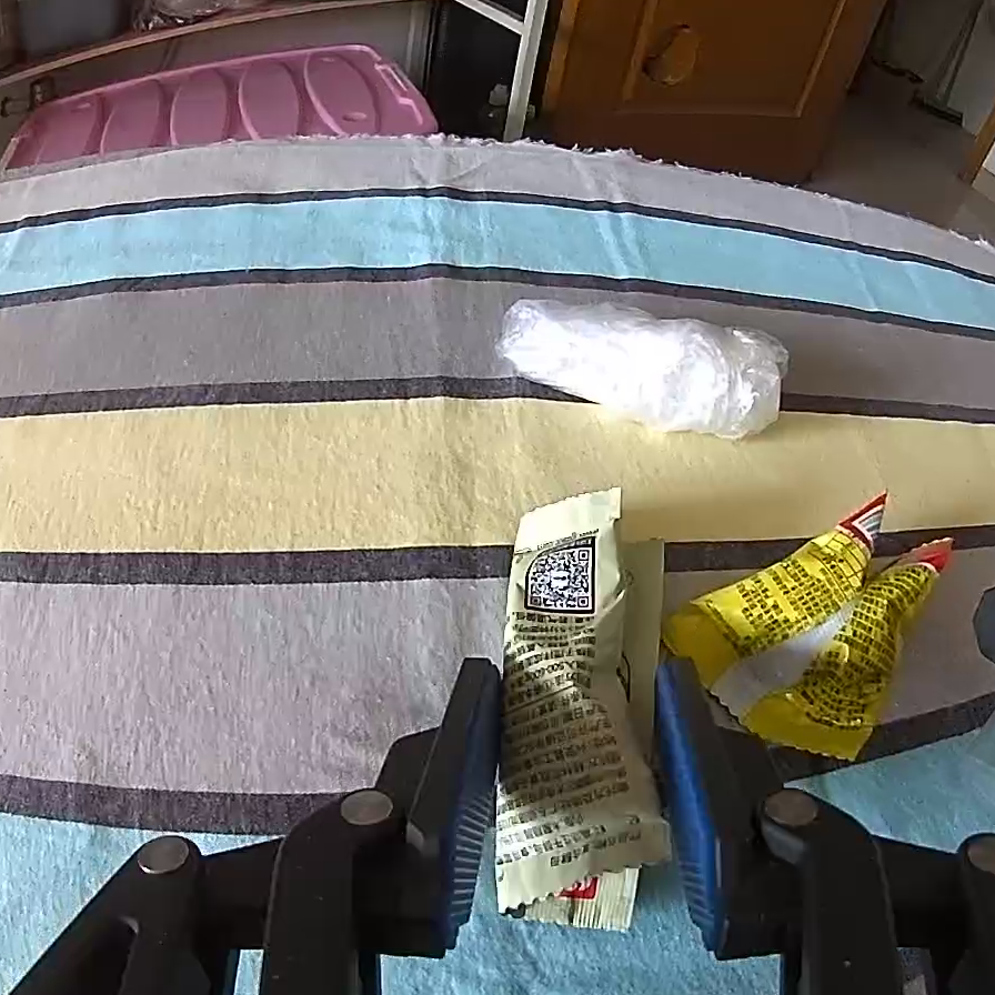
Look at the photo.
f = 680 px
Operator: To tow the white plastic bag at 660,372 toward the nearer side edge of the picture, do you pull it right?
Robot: Yes
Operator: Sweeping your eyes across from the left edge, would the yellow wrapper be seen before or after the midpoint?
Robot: After
